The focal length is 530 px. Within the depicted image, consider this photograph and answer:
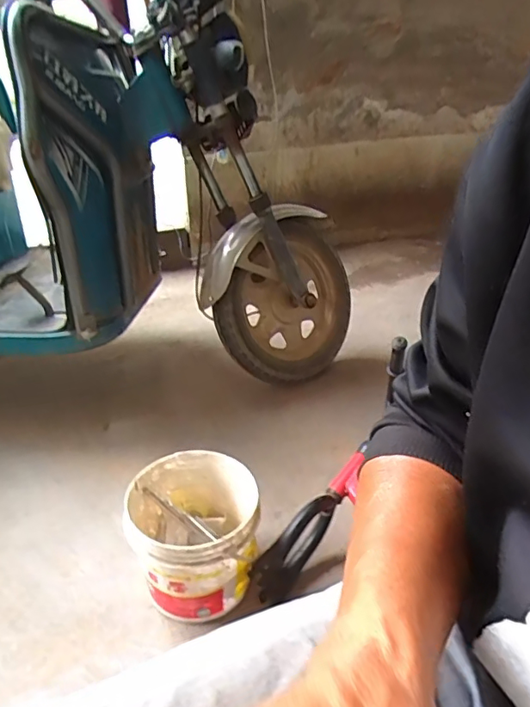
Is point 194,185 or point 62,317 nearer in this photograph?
point 62,317

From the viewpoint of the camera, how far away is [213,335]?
5.691 ft

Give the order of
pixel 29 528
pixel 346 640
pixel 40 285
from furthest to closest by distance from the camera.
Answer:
pixel 40 285 → pixel 29 528 → pixel 346 640

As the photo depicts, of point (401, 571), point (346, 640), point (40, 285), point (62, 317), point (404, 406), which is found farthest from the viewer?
point (40, 285)

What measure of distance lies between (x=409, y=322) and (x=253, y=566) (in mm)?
1243

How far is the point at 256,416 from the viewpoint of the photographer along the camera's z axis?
1324mm

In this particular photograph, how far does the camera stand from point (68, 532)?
99.2 cm

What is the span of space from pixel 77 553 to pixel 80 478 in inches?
7.83

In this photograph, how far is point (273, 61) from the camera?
5.834 feet

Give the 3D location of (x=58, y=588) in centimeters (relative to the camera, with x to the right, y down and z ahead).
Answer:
(-35.1, 40.1, 89.7)

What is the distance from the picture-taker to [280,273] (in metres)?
1.372

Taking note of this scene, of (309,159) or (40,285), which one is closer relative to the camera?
(40,285)

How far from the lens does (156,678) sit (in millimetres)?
319

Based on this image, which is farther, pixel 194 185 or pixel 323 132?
pixel 323 132

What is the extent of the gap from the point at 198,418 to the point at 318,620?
1.004 metres

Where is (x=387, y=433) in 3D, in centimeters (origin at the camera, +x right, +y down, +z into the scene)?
(8.0, 5.2, 34.2)

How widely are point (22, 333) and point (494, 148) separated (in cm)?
107.6

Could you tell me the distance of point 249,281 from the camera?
1316mm

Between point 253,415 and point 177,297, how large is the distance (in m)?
0.863

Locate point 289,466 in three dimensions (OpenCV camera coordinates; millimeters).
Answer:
(55, 254, 1182)

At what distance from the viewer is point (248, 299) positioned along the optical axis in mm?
1344

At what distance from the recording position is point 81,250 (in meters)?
1.120

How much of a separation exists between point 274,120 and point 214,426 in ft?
4.188
